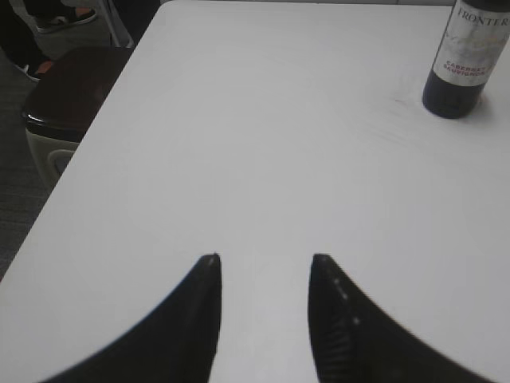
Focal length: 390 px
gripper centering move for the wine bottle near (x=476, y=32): 202 mm to the right, then 73 mm up
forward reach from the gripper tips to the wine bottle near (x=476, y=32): 296 mm
